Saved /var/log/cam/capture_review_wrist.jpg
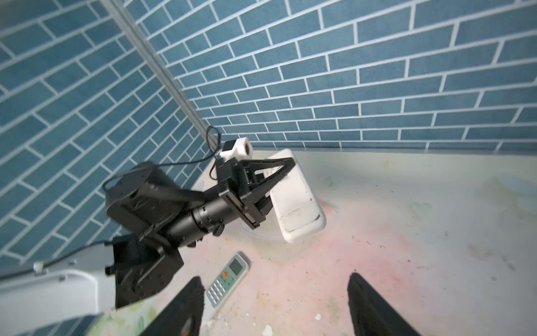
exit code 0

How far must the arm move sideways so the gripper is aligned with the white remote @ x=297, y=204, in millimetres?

Right 32 millimetres

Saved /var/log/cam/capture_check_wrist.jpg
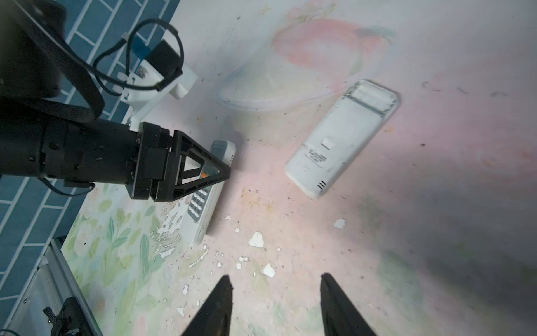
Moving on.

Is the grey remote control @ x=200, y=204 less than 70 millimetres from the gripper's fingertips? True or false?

False

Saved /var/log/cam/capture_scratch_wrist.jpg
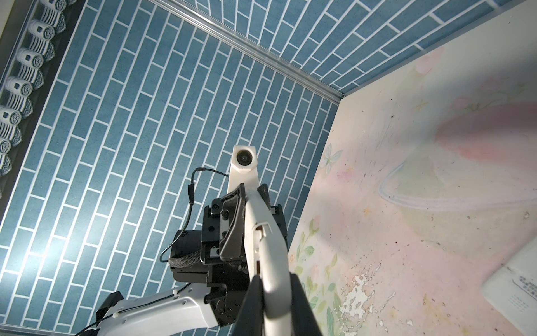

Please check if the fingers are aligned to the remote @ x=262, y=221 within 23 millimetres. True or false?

True

